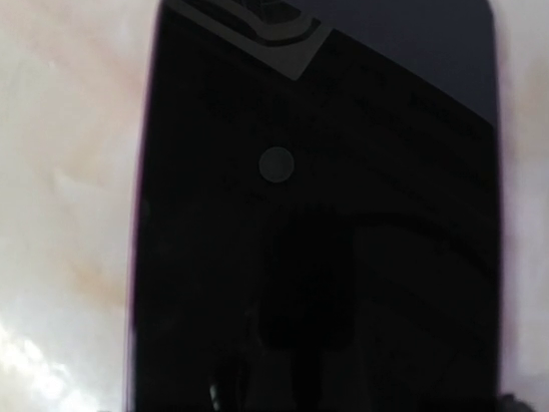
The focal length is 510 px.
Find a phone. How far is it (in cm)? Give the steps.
Location: (317, 267)
Opposite edges: (138, 186), (498, 186)
Size in pixels = 498 - 138 = 360 px
Real size: about 7.0 cm
Distance from the camera = focal length * real size / size in pixels = 510 * 7.0 / 360 = 9.9 cm
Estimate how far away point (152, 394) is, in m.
0.089
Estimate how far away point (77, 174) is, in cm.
10.5
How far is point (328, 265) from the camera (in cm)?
9.2
